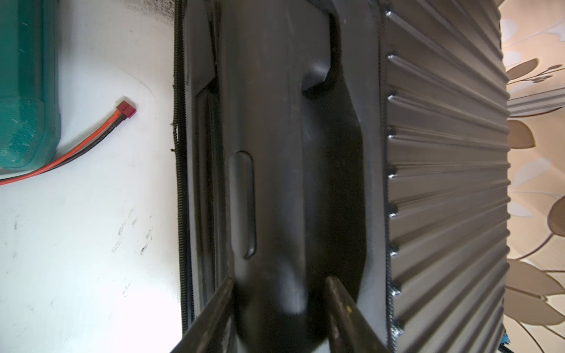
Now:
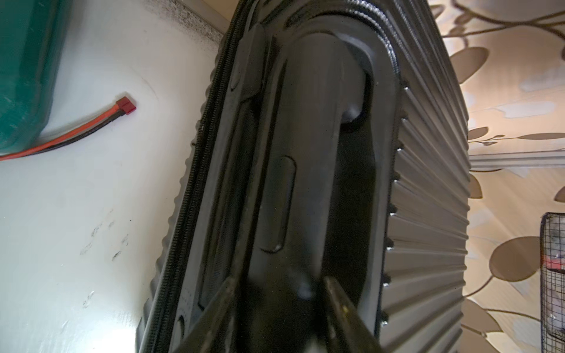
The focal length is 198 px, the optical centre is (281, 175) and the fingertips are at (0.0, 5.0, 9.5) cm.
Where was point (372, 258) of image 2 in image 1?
[370, 232]
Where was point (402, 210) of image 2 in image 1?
[406, 167]
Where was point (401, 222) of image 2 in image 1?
[406, 181]
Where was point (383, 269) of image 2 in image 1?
[388, 239]
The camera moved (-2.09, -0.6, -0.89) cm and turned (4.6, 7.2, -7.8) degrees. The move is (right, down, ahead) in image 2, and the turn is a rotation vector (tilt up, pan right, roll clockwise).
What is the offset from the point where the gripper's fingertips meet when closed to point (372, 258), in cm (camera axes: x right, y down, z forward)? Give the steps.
In image 1: (370, 232)
Lens distortion: small
Corrected for the turn = (370, 232) rotated by (-4.6, -7.2, 7.8) degrees = (334, 256)
Parallax in x = 334 - 372 = -38 px
Pixels from centre = 334 - 281 = 53 px
Depth = (focal length * move right - pixels from centre * move ahead) / parallax = (198 * (-2.09) - 53 * (-0.89)) / (-38) = (-413.82 - (-47.17)) / (-38) = -366.65 / (-38) = 9.6 cm
Right of the camera ~ 4.4 cm
Down from the camera ~ 3.8 cm
Offset = (right, down, depth) - fingertips = (4.4, 3.8, 9.6) - (0.0, 5.0, 9.5) = (4.4, -1.2, 0.1) cm
Between the fingers? maybe
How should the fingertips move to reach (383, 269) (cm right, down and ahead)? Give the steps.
In image 1: (388, 239)
Lens distortion: small
Corrected for the turn = (388, 239) rotated by (-4.6, -7.2, 7.8) degrees = (350, 265)
Parallax in x = 350 - 383 = -33 px
Pixels from centre = 350 - 281 = 69 px
Depth = (focal length * move right - pixels from centre * move ahead) / parallax = (198 * (-2.09) - 69 * (-0.89)) / (-33) = (-413.82 - (-61.41)) / (-33) = -352.41 / (-33) = 10.7 cm
Right of the camera ~ 5.5 cm
Down from the camera ~ 4.8 cm
Offset = (right, down, depth) - fingertips = (5.5, 4.8, 10.7) - (0.0, 5.0, 9.5) = (5.5, -0.2, 1.2) cm
Between the fingers? no
